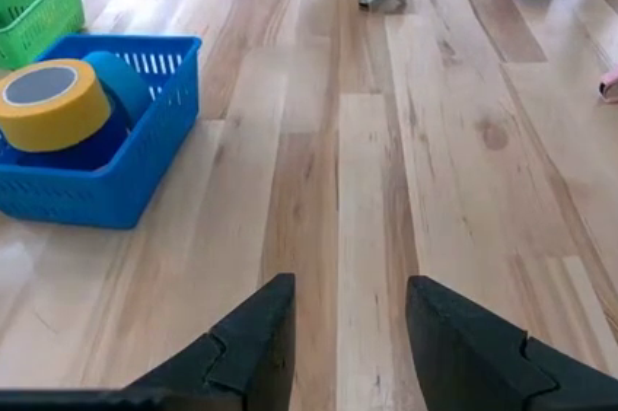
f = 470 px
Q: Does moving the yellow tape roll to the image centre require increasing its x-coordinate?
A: yes
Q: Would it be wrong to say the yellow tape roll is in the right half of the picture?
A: yes
